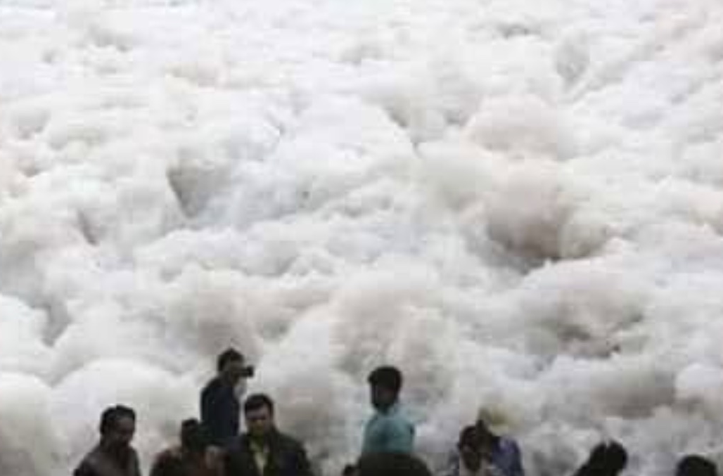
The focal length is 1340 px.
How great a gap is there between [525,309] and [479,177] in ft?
5.53

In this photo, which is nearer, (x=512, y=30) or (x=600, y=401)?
(x=600, y=401)

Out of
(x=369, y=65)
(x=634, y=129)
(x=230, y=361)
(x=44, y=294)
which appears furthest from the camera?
(x=369, y=65)

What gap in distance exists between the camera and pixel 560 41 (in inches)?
540

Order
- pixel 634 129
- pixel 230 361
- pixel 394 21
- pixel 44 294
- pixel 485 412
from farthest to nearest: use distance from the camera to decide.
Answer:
pixel 394 21 → pixel 634 129 → pixel 44 294 → pixel 485 412 → pixel 230 361

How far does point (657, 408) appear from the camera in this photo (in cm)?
776

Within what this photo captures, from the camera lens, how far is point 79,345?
8644 millimetres

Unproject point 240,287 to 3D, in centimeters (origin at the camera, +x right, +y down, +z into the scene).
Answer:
(-80, 33, 893)

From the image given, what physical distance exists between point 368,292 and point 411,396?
873mm

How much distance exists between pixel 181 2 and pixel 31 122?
8.63 meters

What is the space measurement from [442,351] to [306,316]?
959 mm

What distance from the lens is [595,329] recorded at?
841cm

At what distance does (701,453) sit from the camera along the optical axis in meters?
7.38

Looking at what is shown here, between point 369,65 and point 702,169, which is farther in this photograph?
point 369,65

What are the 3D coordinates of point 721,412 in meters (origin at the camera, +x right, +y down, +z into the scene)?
(1.94, 0.94, 7.50)

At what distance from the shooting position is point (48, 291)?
31.1 ft

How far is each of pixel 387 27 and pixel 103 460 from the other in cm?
1041

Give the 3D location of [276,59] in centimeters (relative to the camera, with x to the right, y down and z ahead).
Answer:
(-89, -187, 1400)

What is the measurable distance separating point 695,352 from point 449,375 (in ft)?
4.65

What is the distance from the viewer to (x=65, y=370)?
855 centimetres

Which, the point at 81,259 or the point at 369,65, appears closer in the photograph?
the point at 81,259

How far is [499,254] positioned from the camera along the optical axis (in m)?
9.69

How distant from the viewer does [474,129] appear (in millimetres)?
11012
